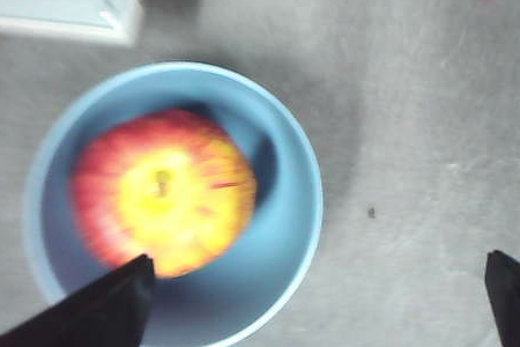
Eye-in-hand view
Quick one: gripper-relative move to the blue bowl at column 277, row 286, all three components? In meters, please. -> left: 0.018 / down: 0.059 / forward: 0.073
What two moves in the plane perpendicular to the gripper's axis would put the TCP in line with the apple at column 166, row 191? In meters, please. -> left: 0.062 / down: 0.021
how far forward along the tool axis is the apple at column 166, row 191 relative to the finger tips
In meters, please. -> 0.084
